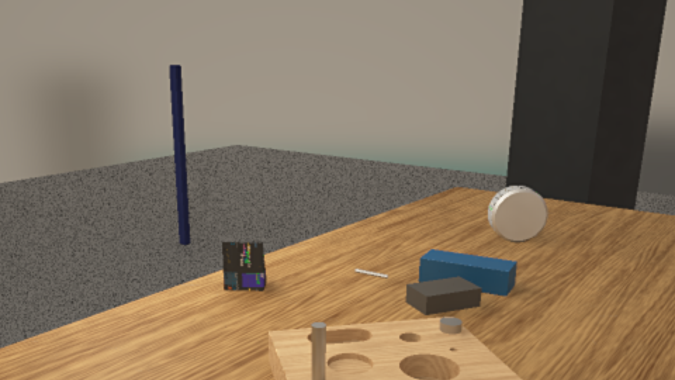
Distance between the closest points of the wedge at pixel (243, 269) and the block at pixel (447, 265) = 19.8 cm
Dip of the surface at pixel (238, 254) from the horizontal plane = 90°
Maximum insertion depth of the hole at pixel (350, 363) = 0.6 cm
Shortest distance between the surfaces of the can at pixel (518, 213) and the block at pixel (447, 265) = 18.1 cm
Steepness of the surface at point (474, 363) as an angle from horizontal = 0°
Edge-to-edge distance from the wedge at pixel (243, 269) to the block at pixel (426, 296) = 17.7 cm
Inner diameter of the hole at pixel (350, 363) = 4.0 cm
